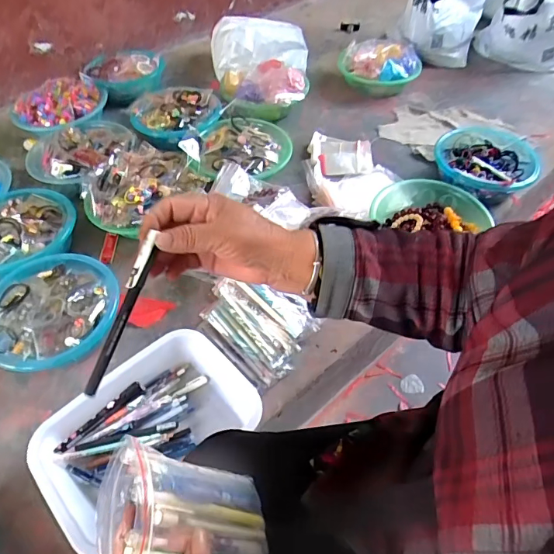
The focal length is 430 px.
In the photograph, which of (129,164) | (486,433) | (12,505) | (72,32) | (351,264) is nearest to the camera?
(486,433)

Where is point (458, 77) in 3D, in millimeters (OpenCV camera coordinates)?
(585, -643, 1403)

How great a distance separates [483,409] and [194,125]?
3.201 feet

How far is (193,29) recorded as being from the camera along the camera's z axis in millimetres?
1529

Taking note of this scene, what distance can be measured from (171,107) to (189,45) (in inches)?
21.46

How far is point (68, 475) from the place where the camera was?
625mm

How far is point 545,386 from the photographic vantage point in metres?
0.234

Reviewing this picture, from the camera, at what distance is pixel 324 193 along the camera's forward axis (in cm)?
100.3

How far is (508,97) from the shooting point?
129.5 cm

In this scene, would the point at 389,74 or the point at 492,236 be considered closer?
the point at 492,236

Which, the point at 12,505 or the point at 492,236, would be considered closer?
the point at 492,236

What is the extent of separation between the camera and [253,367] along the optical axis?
2.291 feet

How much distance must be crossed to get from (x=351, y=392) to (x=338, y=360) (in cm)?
18.9

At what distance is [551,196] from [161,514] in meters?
1.374

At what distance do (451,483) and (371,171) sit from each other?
877 mm

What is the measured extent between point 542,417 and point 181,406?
0.556 m

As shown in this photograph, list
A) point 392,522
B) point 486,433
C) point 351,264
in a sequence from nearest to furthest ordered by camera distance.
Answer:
point 486,433, point 392,522, point 351,264

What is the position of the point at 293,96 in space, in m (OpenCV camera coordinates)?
(0.044, -0.479, 1.153)

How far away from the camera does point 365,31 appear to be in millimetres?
1587

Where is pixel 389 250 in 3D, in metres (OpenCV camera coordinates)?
(0.104, -0.025, 0.398)

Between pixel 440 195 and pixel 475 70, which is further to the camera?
pixel 475 70

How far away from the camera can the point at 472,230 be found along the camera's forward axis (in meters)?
0.900

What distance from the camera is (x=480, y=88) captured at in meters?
1.310
